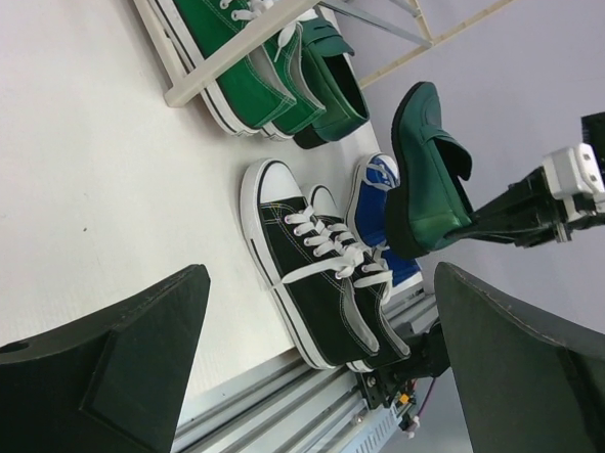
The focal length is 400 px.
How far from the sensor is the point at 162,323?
110 mm

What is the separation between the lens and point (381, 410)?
548 mm

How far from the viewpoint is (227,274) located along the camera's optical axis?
411 millimetres

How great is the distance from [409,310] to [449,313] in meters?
0.646

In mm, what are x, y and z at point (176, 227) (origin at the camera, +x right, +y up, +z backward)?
(-118, -1, -379)

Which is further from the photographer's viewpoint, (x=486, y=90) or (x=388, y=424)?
(x=486, y=90)

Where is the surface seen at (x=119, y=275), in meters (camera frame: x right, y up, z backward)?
(-0.145, -0.039, -0.322)

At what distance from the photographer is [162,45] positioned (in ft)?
1.319

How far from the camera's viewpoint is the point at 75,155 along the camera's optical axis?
324 millimetres

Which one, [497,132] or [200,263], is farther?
[497,132]

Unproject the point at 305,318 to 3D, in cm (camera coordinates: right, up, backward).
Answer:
(0.4, -10.1, -44.0)

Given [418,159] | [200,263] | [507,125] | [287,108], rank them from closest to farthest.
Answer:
[200,263]
[287,108]
[418,159]
[507,125]

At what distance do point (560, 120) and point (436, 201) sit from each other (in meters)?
0.436

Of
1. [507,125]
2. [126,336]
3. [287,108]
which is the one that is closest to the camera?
[126,336]

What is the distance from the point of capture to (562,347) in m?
0.071

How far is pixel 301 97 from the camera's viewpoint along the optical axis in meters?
0.453

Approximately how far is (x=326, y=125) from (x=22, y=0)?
35.3cm

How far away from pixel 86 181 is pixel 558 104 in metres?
0.779

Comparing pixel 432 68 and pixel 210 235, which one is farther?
pixel 432 68

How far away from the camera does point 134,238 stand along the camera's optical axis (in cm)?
34.3

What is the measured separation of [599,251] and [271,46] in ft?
2.221

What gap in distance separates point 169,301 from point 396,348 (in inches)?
16.14

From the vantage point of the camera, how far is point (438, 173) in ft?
1.553
